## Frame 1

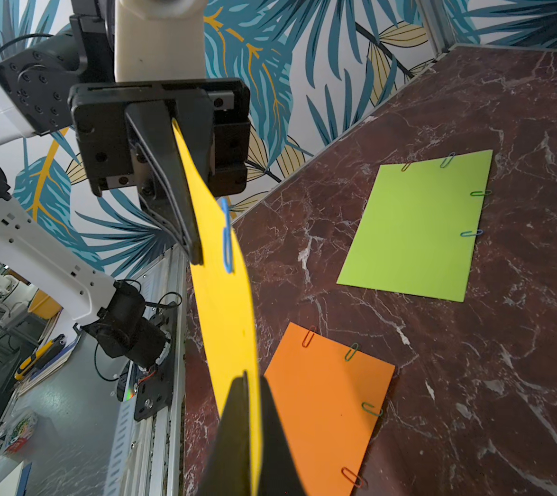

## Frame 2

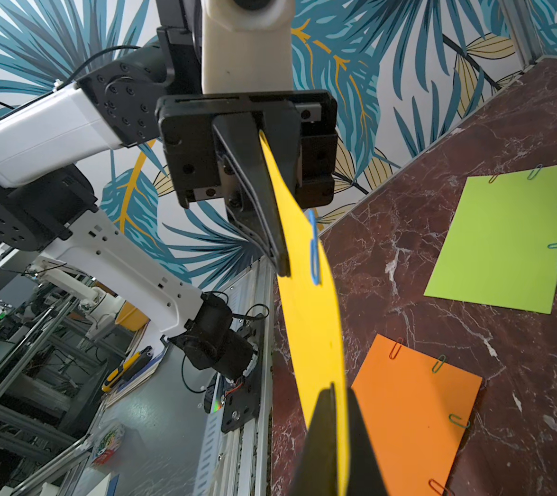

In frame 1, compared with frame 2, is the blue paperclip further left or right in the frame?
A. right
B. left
B
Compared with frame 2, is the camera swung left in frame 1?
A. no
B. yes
A
